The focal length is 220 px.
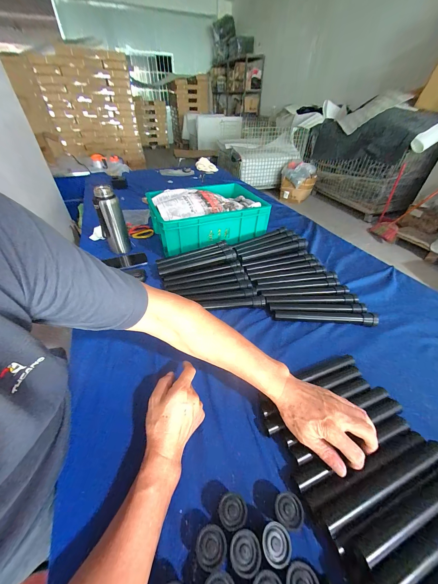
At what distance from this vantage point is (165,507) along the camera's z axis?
10.80 inches

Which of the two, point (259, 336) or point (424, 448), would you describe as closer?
point (424, 448)

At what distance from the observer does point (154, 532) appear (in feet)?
0.837

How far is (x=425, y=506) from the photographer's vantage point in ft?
0.901

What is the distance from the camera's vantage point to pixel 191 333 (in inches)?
13.63

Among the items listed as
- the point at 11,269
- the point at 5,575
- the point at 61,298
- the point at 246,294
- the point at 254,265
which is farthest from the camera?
the point at 254,265

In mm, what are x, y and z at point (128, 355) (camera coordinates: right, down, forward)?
(-200, 139, 477)

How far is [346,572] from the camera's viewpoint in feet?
0.798

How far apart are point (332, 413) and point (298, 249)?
1.854 ft

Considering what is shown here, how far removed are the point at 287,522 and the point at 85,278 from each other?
1.263ft

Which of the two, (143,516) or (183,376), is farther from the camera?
(183,376)

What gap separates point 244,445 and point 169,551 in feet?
0.499

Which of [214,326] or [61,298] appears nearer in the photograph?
[61,298]

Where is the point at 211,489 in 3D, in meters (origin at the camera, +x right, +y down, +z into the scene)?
(-0.011, 0.287, 0.314)

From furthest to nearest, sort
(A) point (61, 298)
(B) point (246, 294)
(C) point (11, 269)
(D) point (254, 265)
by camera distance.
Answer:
(D) point (254, 265) → (B) point (246, 294) → (A) point (61, 298) → (C) point (11, 269)

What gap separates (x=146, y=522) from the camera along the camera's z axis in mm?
253

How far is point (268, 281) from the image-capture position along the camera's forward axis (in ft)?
2.147

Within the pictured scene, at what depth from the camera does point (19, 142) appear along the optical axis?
109.7 cm

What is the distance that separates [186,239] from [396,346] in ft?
2.119

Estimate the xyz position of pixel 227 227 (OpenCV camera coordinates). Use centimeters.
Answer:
(3.0, -22.6, 76.1)

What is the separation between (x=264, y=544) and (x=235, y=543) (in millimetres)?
34

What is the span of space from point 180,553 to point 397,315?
0.668 m

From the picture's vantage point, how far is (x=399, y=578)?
9.12 inches
